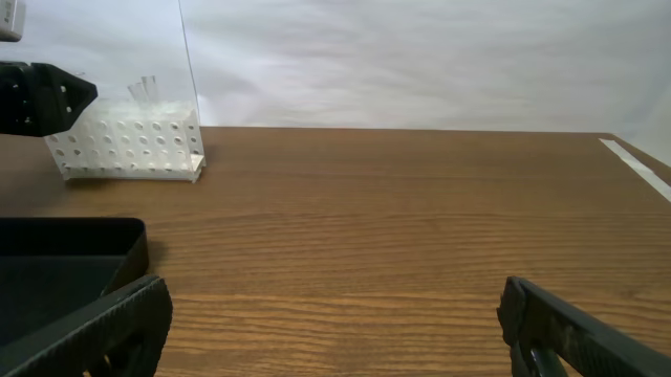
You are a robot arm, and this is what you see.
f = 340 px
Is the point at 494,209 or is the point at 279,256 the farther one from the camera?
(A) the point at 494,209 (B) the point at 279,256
(A) the point at 494,209
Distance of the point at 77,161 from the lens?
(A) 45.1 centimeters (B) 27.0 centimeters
(A) 45.1 centimeters
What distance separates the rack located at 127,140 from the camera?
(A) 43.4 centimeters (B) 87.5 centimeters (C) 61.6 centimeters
(A) 43.4 centimeters
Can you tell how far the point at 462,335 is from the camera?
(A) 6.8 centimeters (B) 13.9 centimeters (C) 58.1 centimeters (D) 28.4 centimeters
(D) 28.4 centimeters
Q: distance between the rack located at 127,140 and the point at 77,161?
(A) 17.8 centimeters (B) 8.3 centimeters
(B) 8.3 centimeters
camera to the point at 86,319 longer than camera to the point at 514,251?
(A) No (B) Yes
(A) No
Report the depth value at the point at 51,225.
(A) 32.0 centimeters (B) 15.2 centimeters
(A) 32.0 centimeters
